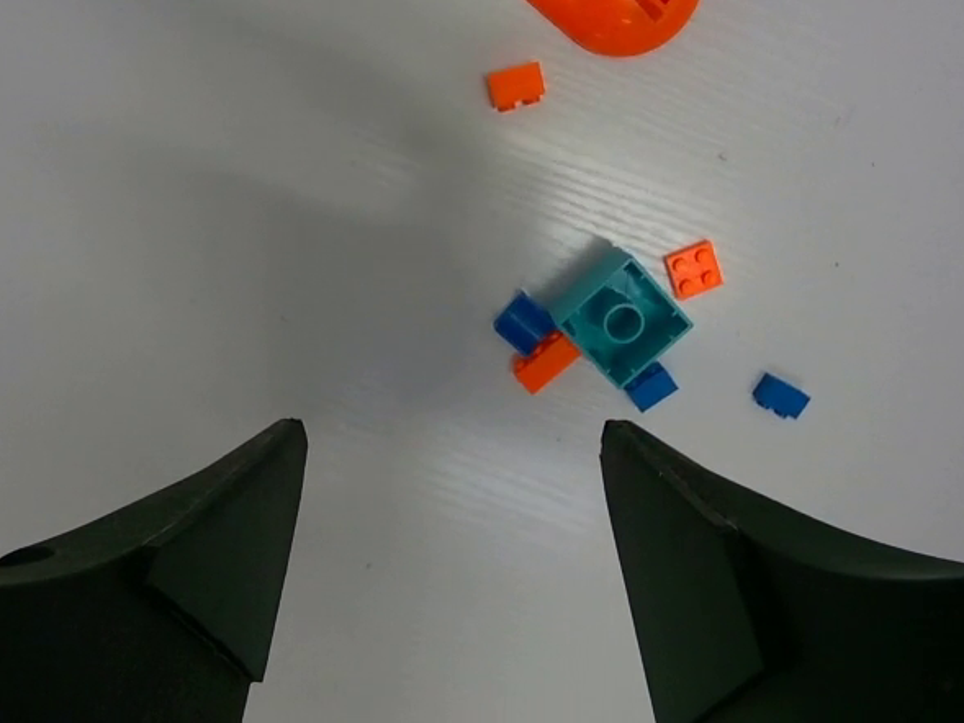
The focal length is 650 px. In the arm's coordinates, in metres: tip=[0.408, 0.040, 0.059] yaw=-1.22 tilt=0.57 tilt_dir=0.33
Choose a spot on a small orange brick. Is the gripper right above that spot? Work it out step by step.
Small orange brick: pixel (693, 269)
Going straight down, the gripper lands at: (451, 337)
Offset right in the picture ~ 0.082 m
Offset up in the picture ~ 0.023 m
Picture right, in the arm's axes = (cos(yaw), sin(yaw)) = (cos(-1.22), sin(-1.22)) = (0.344, -0.939)
Picture up, in the arm's axes = (-sin(yaw), cos(yaw)) = (0.939, 0.344)
Move = offset right * picture right + offset up * picture up = 0.082 * (0.344, -0.939) + 0.023 * (0.939, 0.344) = (0.050, -0.069) m
Target = tip + move = (0.408, 0.040) + (0.050, -0.069) = (0.458, -0.029) m
Distance to move = sqrt(0.050**2 + (-0.069)**2) = 0.085 m
Lined up (within 0.02 m)? 0.085 >= 0.02, so no
